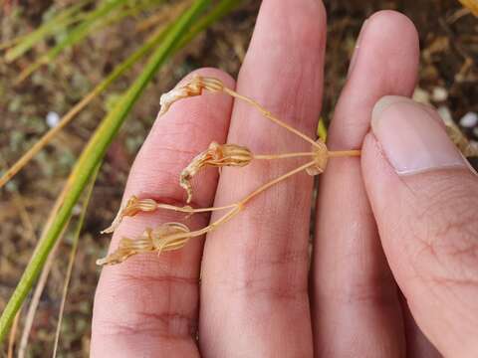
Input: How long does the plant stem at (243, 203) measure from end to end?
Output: 1.0 inches
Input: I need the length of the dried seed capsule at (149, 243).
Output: 0.6 inches
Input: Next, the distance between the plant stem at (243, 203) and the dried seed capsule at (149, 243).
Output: 0.6 inches
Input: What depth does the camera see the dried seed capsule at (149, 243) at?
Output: 5.1 inches
